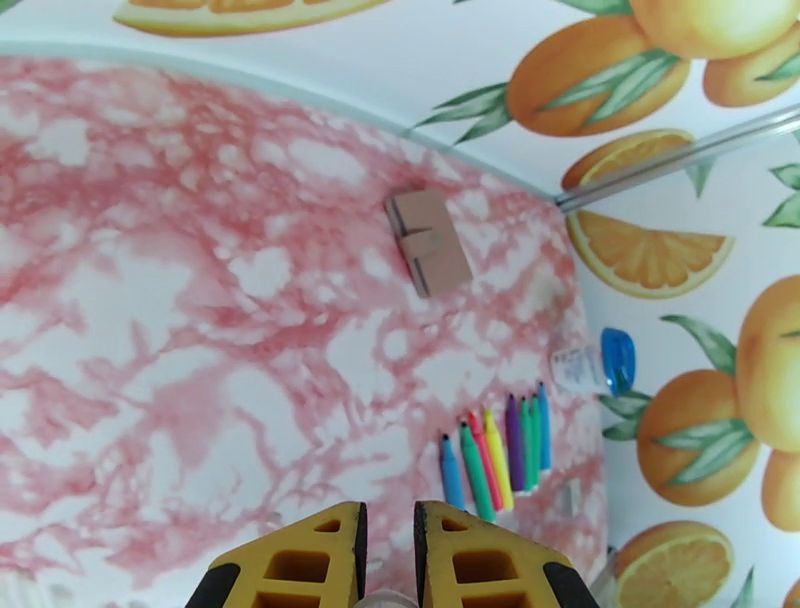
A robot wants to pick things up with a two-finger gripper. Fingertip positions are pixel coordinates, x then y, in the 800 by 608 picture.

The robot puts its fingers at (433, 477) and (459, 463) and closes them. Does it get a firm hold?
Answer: Yes

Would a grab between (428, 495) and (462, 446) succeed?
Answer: No

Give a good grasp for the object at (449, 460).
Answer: [[443, 423], [453, 509]]

